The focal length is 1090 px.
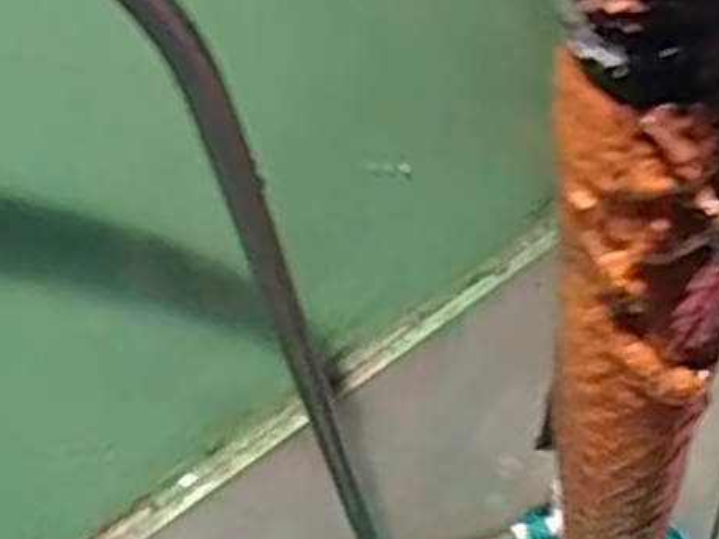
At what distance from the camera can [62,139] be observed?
0.42 meters

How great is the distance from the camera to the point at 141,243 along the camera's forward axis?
18.48 inches

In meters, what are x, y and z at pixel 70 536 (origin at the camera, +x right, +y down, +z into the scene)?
(-0.144, 0.136, 0.578)

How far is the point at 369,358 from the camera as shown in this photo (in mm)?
622

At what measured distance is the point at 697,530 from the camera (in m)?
0.89

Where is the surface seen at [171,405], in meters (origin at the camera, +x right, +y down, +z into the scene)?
(-0.092, 0.069, 0.568)

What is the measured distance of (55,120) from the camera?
1.352 ft

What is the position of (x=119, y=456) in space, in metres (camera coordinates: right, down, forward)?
(-0.118, 0.094, 0.569)

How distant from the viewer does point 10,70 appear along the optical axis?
1.290ft

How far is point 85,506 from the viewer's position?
1.888 feet

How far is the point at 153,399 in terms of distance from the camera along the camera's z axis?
0.56 m

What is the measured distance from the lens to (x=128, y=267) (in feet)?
1.58
